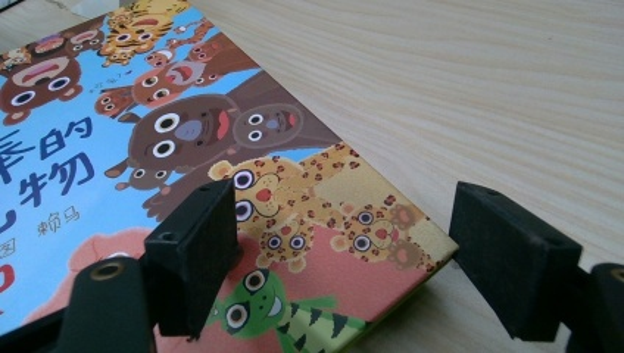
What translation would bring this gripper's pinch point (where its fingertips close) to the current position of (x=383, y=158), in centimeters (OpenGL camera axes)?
(2.5, 1.5, -3.9)

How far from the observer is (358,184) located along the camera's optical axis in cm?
10.0

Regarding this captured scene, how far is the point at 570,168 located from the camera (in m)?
0.134

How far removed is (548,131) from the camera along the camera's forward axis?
146 mm

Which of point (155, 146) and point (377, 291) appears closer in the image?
point (377, 291)

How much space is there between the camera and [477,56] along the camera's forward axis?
0.593 feet

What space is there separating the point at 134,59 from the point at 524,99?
0.697 feet

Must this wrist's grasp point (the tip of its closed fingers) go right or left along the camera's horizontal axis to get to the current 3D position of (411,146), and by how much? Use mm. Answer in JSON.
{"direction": "right", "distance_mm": 39}

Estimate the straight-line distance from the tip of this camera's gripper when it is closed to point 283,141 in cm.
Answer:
2.9

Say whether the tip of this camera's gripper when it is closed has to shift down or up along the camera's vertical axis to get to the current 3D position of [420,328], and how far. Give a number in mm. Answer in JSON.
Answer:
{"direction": "down", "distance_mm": 46}

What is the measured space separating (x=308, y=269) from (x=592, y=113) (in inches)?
6.10

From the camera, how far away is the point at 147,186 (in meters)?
0.113

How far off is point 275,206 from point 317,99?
0.326ft

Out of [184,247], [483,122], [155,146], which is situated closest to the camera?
[184,247]

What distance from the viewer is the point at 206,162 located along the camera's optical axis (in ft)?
0.386

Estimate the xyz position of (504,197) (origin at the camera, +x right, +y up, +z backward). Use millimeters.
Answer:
(49, -5, -81)

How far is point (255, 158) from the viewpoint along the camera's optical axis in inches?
4.55

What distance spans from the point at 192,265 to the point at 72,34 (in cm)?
22.6

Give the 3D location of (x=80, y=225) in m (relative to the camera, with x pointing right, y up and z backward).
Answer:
(-0.075, -0.016, -0.103)

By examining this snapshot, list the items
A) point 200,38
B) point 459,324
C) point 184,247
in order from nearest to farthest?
point 184,247, point 459,324, point 200,38

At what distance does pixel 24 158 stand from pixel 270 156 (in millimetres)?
112

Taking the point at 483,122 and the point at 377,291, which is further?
the point at 483,122

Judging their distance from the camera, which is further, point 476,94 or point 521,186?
point 476,94

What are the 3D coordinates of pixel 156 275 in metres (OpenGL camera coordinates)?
(-0.030, -0.019, -0.062)

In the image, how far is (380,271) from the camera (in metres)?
0.083

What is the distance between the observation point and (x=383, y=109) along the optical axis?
169mm

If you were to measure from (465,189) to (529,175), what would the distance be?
2.74 inches
